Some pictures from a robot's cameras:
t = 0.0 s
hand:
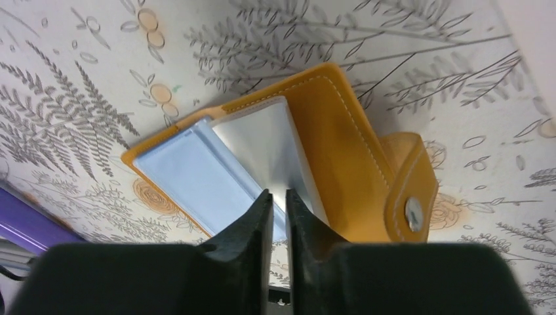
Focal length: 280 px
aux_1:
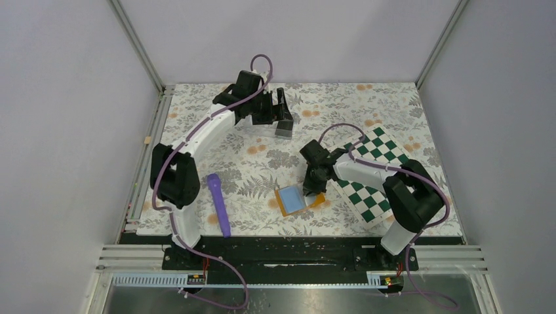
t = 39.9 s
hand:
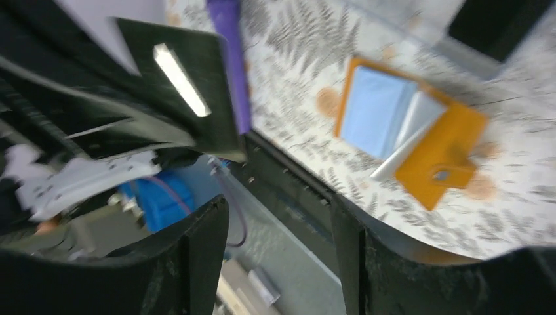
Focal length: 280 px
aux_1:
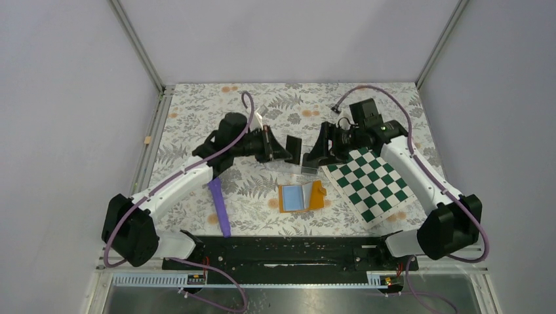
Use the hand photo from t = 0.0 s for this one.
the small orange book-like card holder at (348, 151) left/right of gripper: Right
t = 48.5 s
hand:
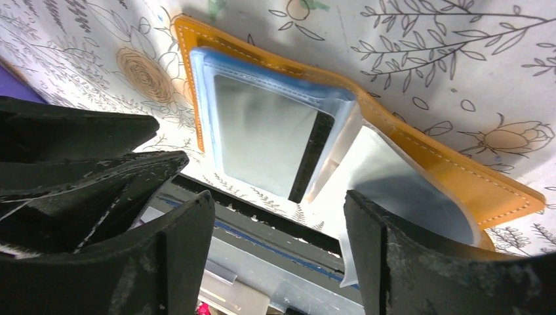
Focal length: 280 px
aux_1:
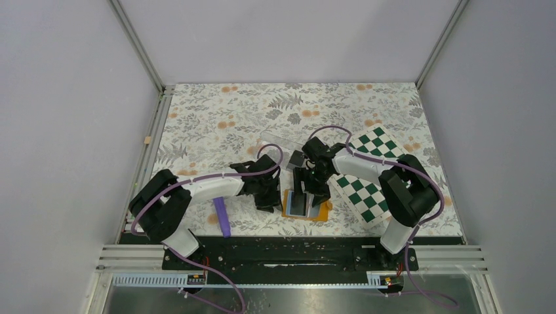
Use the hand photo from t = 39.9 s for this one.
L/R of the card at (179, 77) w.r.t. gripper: Left
